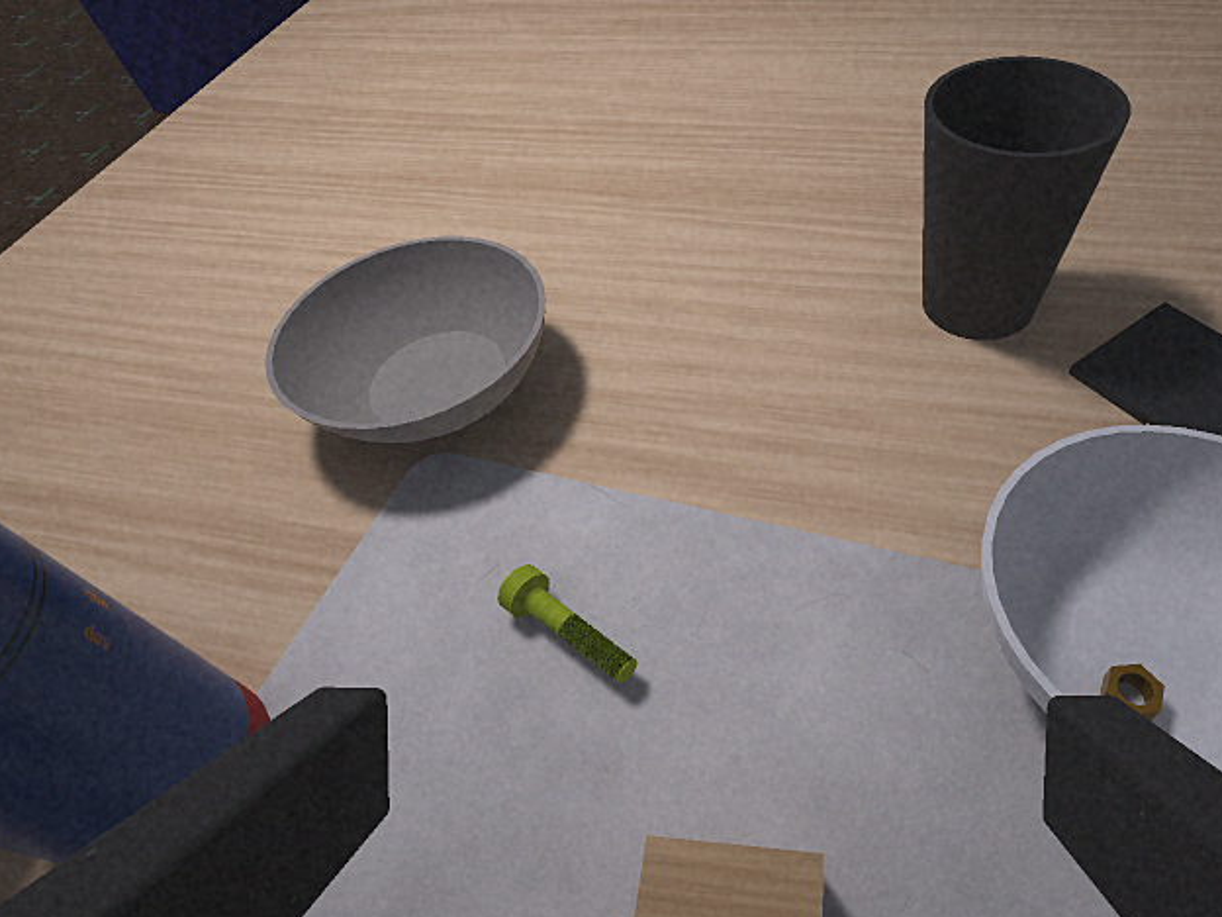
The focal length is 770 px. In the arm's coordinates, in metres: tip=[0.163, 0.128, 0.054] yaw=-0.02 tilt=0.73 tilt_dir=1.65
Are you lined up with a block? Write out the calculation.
Block: at (727, 892)
Spot straight below the gripper: (749, 877)
Offset right in the image: about -0.006 m
Offset up in the image: about -0.003 m
Image right, in the arm's axes = (cos(yaw), sin(yaw)) = (cos(-0.02), sin(-0.02)) = (1.000, -0.020)
Image up, in the arm's axes = (-sin(yaw), cos(yaw)) = (0.020, 1.000)
Move = offset right * image right + offset up * image up = -0.006 * (1.000, -0.020) + (-0.003) * (0.020, 1.000) = (-0.006, -0.003) m
Target = tip + move = (0.163, 0.128) + (-0.006, -0.003) = (0.157, 0.125) m
Length of the move = sqrt((-0.006)^2 + (-0.003)^2) = 0.007 m
Lined up (within 0.02 m)? 0.007 < 0.02, so yes
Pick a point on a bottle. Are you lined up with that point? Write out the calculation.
Bottle: at (30, 686)
Spot straight below the gripper: (749, 877)
Offset right in the image: about -0.170 m
Offset up in the image: about 0.032 m
Image right, in the arm's axes = (cos(yaw), sin(yaw)) = (cos(-0.02), sin(-0.02)) = (1.000, -0.020)
Image up, in the arm's axes = (-sin(yaw), cos(yaw)) = (0.020, 1.000)
Move = offset right * image right + offset up * image up = -0.170 * (1.000, -0.020) + 0.032 * (0.020, 1.000) = (-0.169, 0.035) m
Target = tip + move = (0.163, 0.128) + (-0.169, 0.035) = (-0.006, 0.163) m
Length of the move = sqrt((-0.169)^2 + 0.035^2) = 0.173 m
Lined up (within 0.02 m)? 0.173 >= 0.02, so no
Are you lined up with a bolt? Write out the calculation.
Bolt: at (563, 622)
Spot straight below the gripper: (749, 877)
Offset right in the image: about -0.067 m
Offset up in the image: about 0.086 m
Image right, in the arm's axes = (cos(yaw), sin(yaw)) = (cos(-0.02), sin(-0.02)) = (1.000, -0.020)
Image up, in the arm's axes = (-sin(yaw), cos(yaw)) = (0.020, 1.000)
Move = offset right * image right + offset up * image up = -0.067 * (1.000, -0.020) + 0.086 * (0.020, 1.000) = (-0.065, 0.087) m
Target = tip + move = (0.163, 0.128) + (-0.065, 0.087) = (0.098, 0.215) m
Length of the move = sqrt((-0.065)^2 + 0.087^2) = 0.109 m
Lined up (within 0.02 m)? 0.109 >= 0.02, so no
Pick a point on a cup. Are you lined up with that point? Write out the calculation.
Cup: at (1009, 196)
Spot straight below the gripper: (749, 877)
Offset right in the image: about 0.106 m
Offset up in the image: about 0.224 m
Image right, in the arm's axes = (cos(yaw), sin(yaw)) = (cos(-0.02), sin(-0.02)) = (1.000, -0.020)
Image up, in the arm's axes = (-sin(yaw), cos(yaw)) = (0.020, 1.000)
Move = offset right * image right + offset up * image up = 0.106 * (1.000, -0.020) + 0.224 * (0.020, 1.000) = (0.110, 0.222) m
Target = tip + move = (0.163, 0.128) + (0.110, 0.222) = (0.273, 0.350) m
Length of the move = sqrt(0.110^2 + 0.222^2) = 0.248 m
Lined up (within 0.02 m)? 0.248 >= 0.02, so no
